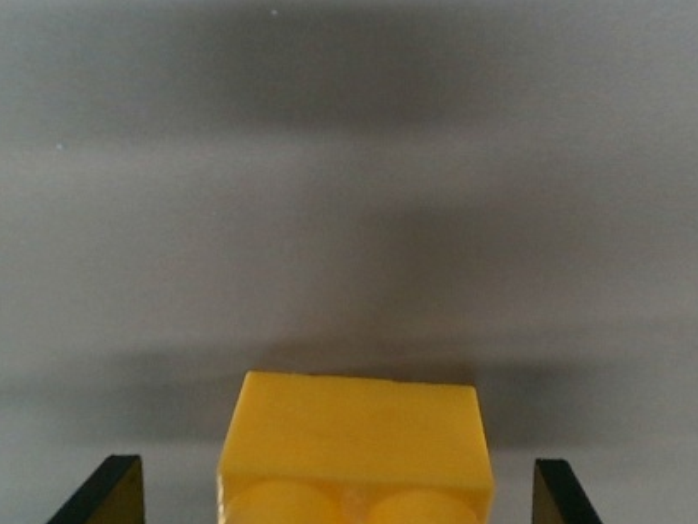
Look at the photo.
What depth would a depth sensor at the camera report for the point at 38,478? In centimetres, please. A rough figure will do. Tell me briefly.
Answer: 20cm.
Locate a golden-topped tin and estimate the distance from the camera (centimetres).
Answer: I'd need a view that shows the golden-topped tin, and this one doesn't.
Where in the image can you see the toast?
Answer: I can't tell, because I don't see any toast.
Find the depth of the point at 75,287. In centimetres, please. A rough figure will do. Tell me briefly.
Answer: The camera is 17cm from the point at 75,287.
How far is the yellow block at 352,497 away from the point at 265,75? In centimetres, please. A rough figure will do. Tell me briefly.
Answer: Approximately 10cm.
